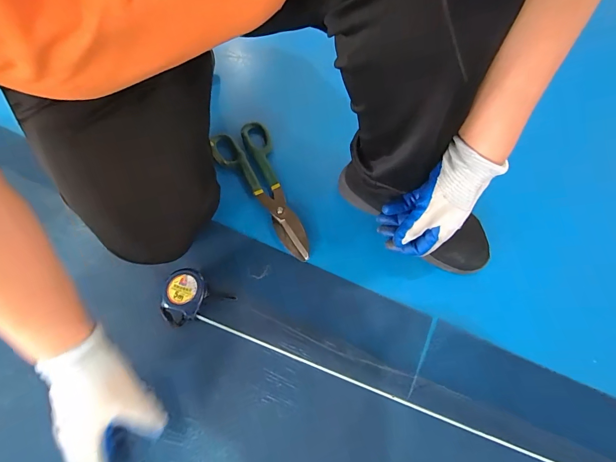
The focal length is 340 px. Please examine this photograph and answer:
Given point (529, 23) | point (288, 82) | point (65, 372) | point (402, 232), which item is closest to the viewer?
point (529, 23)

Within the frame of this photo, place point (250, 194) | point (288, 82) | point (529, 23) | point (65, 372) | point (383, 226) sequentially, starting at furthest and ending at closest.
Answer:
point (288, 82) > point (250, 194) > point (383, 226) > point (65, 372) > point (529, 23)

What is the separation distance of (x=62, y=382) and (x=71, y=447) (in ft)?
0.223

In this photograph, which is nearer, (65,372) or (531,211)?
(65,372)

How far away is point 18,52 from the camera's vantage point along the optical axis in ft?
0.538

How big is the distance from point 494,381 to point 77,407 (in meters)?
0.483

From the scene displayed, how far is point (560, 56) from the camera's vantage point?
28.2 centimetres

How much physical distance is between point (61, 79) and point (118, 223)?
253 millimetres

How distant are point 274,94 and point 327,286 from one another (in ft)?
1.470

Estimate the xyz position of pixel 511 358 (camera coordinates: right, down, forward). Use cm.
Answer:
(27.9, 17.5, 45.9)

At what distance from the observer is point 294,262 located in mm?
541

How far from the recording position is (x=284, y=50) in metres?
0.699

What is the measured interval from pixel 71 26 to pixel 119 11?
24 millimetres

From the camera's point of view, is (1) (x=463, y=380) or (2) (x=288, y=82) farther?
(2) (x=288, y=82)

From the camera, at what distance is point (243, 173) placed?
1.956ft

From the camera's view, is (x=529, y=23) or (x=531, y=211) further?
(x=531, y=211)

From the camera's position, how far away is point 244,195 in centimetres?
58.6

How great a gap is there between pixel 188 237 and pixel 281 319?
0.175 metres

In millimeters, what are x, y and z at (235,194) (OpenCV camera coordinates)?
(-127, -63, 584)

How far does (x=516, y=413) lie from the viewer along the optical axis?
1.384 feet

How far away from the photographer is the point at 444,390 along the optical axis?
43.3cm

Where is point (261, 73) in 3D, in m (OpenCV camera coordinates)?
(-0.100, -0.341, 0.726)

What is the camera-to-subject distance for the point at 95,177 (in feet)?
1.302
